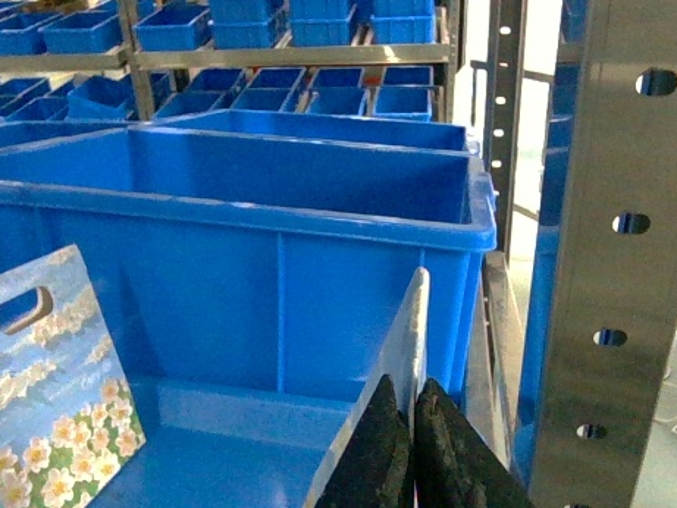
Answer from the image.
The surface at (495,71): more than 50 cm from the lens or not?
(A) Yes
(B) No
A
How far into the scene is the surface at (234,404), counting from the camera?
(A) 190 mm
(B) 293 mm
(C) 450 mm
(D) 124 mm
C
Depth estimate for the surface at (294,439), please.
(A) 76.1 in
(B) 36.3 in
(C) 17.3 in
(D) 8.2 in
C
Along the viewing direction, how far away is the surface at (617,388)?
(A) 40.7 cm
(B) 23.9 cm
B
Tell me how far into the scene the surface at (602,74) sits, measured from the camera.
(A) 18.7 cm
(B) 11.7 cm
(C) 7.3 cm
A
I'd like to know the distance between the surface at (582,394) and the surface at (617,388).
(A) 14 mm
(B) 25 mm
A
